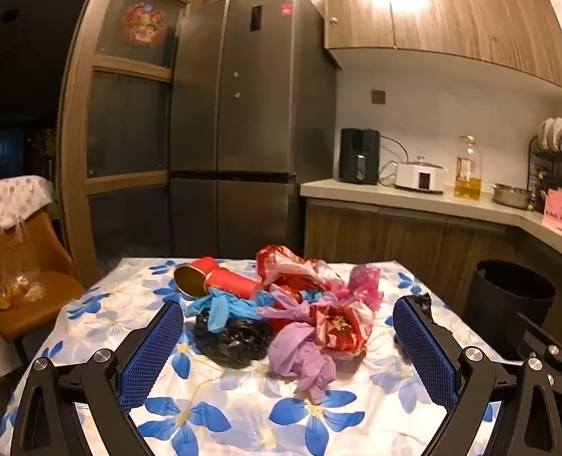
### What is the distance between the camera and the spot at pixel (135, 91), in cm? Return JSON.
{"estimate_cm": 104.2}

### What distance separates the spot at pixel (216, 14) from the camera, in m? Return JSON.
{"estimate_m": 0.939}

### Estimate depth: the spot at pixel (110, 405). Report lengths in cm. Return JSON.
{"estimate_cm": 4.4}

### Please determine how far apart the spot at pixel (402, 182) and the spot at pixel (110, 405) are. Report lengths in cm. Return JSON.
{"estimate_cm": 132.1}

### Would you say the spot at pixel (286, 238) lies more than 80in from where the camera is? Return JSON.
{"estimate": false}

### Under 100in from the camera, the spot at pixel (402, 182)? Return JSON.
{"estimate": true}

